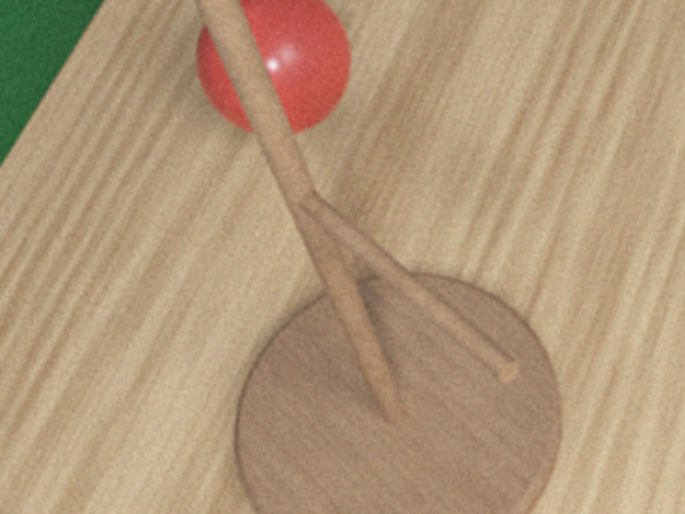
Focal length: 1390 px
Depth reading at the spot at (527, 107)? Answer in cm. 60.9
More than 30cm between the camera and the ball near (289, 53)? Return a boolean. True
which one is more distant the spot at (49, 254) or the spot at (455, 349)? spot at (49, 254)
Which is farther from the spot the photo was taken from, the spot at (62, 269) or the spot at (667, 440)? spot at (62, 269)
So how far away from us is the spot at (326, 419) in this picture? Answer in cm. 53.6
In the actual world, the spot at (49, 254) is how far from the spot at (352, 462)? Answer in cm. 18.0
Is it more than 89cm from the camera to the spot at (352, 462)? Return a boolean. False
